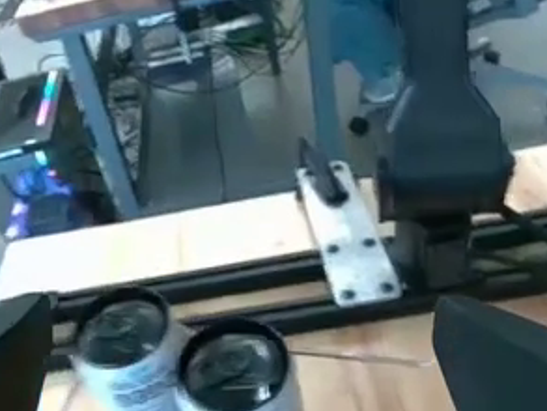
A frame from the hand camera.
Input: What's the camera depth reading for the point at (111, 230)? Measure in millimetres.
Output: 613 millimeters.
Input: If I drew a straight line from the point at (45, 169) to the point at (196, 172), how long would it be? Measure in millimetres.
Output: 556 millimeters.
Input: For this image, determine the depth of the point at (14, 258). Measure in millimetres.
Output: 594 millimeters.
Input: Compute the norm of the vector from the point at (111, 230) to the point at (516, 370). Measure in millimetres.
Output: 562 millimeters.
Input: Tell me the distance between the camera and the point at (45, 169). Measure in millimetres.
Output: 1491 millimeters.
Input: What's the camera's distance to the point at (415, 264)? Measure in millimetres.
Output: 477 millimeters.
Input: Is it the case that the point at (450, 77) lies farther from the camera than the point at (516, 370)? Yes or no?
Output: Yes.
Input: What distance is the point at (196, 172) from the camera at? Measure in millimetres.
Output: 1936 millimeters.
